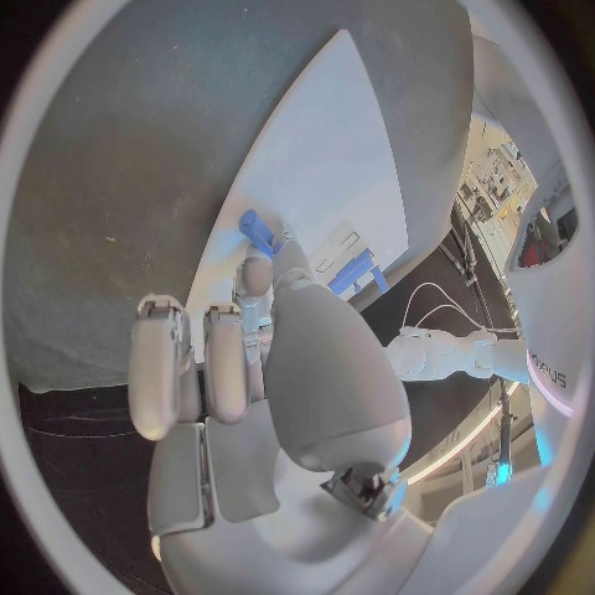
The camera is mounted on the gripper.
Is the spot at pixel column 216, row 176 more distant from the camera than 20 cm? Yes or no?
no
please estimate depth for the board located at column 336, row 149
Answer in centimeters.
9.1
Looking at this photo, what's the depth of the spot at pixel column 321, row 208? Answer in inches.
5.1
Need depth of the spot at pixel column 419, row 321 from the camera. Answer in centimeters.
60.8
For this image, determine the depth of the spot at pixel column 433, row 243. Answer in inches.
18.1
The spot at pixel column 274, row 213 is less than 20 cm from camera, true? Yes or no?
yes
